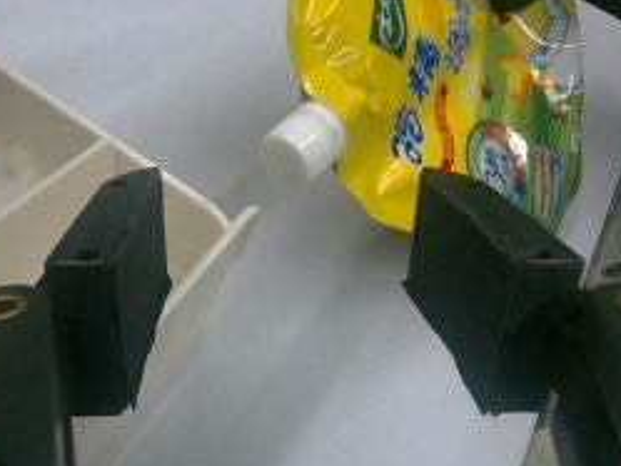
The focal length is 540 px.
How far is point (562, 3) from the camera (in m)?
0.25
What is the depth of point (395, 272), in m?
0.26
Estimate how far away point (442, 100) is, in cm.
21.8
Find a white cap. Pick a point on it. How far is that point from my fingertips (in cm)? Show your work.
Where the fingertips would meet: pixel (280, 210), depth ≈ 10.8 cm
White cap: pixel (300, 143), depth ≈ 16.6 cm
Ahead = object depth - fingertip depth = 16.6 - 10.8 = 5.8 cm
Right of the fingertips ≈ 0.9 cm
Down from the fingertips ≈ -2.3 cm
Total distance = sqrt(ahead^2 + right^2 + down^2) = sqrt(5.8^2 + 0.9^2 + (-2.3)^2) = 6.3 cm
